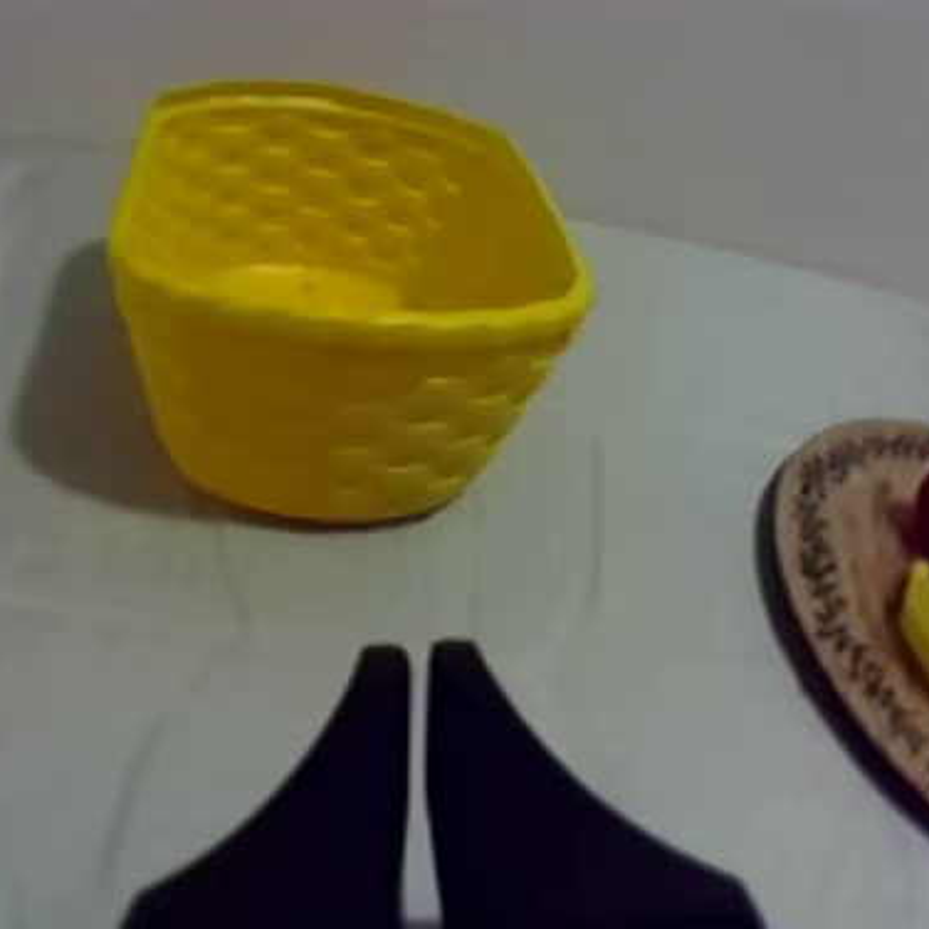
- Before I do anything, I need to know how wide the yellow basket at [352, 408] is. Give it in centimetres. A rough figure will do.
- It's about 17 cm across.
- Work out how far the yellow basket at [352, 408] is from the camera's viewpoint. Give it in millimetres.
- Looks like 347 mm.
